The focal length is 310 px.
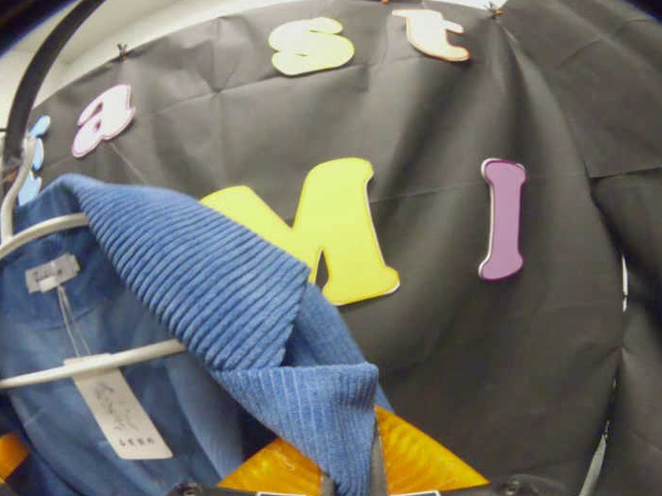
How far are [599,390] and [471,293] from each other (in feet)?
1.893

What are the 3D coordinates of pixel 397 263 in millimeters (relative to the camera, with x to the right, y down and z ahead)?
(123, 30, 553)

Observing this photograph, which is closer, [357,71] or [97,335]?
[97,335]

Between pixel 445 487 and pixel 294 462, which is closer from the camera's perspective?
pixel 445 487

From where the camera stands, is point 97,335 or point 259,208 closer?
point 97,335

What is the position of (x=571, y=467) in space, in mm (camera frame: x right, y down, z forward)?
(835, 816, 512)

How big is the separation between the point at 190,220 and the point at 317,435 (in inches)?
4.19

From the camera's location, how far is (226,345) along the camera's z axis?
0.099 m

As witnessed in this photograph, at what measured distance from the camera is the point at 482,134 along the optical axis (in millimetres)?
592

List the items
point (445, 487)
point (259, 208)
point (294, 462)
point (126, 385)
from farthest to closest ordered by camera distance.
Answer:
point (259, 208), point (126, 385), point (294, 462), point (445, 487)

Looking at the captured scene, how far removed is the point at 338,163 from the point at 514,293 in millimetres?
493

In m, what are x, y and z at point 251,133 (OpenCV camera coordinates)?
(-0.160, -0.266, 0.564)

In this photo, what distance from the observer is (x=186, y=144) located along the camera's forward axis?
21.82 inches

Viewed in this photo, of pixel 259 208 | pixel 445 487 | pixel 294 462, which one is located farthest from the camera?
pixel 259 208

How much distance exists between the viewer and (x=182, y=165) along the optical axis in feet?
1.805

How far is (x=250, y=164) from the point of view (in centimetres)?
55.7

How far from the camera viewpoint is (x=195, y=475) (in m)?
0.131

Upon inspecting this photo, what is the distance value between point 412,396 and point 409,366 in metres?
0.099

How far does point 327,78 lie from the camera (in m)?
0.589

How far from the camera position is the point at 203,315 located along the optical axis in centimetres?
9.9

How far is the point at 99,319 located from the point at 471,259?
23.75 inches

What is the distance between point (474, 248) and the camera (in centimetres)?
57.0

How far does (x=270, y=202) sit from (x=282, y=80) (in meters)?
0.338
